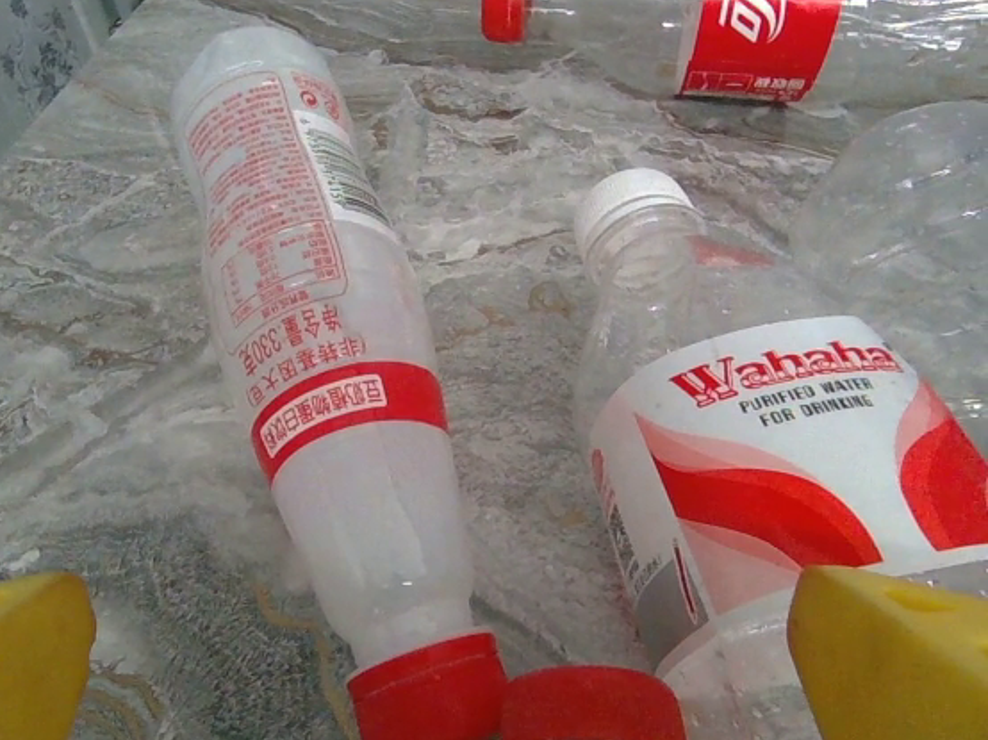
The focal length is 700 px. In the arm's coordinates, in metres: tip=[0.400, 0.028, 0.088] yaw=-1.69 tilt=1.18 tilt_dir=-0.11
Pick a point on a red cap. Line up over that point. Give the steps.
Red cap: pixel (428, 701)
Spot straight below the gripper: (447, 712)
Error right in the image ≈ -0.003 m
Error up in the image ≈ 0.003 m
Image right, in the arm's axes = (cos(yaw), sin(yaw)) = (cos(-1.69), sin(-1.69)) = (-0.119, -0.993)
Image up, in the arm's axes = (-sin(yaw), cos(yaw)) = (0.993, -0.119)
Move = error right * image right + error up * image up = -0.003 * (-0.119, -0.993) + 0.003 * (0.993, -0.119) = (0.003, 0.003) m
Target = tip + move = (0.400, 0.028) + (0.003, 0.003) = (0.403, 0.031) m
Distance to move = sqrt(0.003^2 + 0.003^2) = 0.004 m
Lined up already (within 0.02 m)? 0.004 < 0.02, so yes
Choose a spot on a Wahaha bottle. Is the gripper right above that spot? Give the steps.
Wahaha bottle: pixel (774, 491)
Spot straight below the gripper: (447, 712)
Error right in the image ≈ 0.055 m
Error up in the image ≈ 0.023 m
Image right, in the arm's axes = (cos(yaw), sin(yaw)) = (cos(-1.69), sin(-1.69)) = (-0.119, -0.993)
Image up, in the arm's axes = (-sin(yaw), cos(yaw)) = (0.993, -0.119)
Move = error right * image right + error up * image up = 0.055 * (-0.119, -0.993) + 0.023 * (0.993, -0.119) = (0.016, -0.057) m
Target = tip + move = (0.400, 0.028) + (0.016, -0.057) = (0.416, -0.029) m
Distance to move = sqrt(0.016^2 + (-0.057)^2) = 0.059 m
Lined up (within 0.02 m)? 0.059 >= 0.02, so no
